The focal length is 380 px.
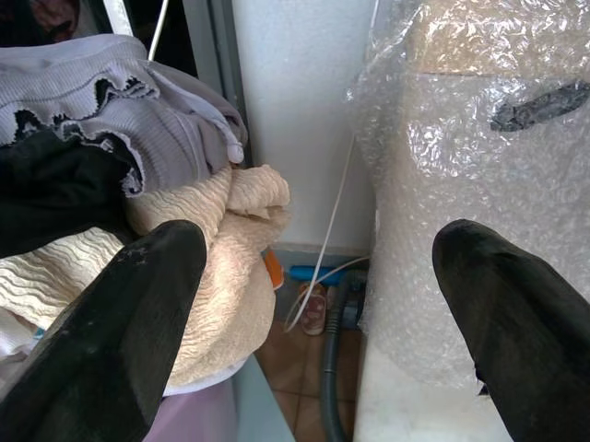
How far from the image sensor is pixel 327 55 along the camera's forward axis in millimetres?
758

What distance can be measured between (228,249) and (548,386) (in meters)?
0.20

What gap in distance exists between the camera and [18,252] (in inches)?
6.69

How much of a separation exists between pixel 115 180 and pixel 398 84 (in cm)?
18.9

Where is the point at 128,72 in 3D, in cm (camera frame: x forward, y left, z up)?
(20.3, 9.5, 8.3)

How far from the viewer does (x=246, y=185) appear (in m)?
0.27

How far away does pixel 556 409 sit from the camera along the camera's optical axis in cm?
6.1

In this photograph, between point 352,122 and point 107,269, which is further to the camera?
point 352,122

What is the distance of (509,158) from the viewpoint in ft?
0.82

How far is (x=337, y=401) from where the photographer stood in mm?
825

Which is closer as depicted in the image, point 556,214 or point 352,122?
point 556,214

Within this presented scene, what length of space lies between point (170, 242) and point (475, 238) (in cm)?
7.0

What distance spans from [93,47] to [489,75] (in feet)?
0.80

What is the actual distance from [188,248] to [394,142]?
22.3cm

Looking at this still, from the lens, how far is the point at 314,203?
943mm

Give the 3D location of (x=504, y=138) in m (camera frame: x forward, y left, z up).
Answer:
(0.244, -0.134, 0.056)

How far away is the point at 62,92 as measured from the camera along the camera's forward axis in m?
0.20

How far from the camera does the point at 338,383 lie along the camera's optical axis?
0.84 meters

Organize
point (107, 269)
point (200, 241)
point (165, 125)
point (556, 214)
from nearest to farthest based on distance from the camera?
point (107, 269)
point (200, 241)
point (165, 125)
point (556, 214)

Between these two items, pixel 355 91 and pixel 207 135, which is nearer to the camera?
pixel 207 135

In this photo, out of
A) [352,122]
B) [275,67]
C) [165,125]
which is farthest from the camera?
[275,67]

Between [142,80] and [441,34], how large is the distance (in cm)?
17.9

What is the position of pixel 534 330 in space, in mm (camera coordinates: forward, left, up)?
(64, -40, -18)
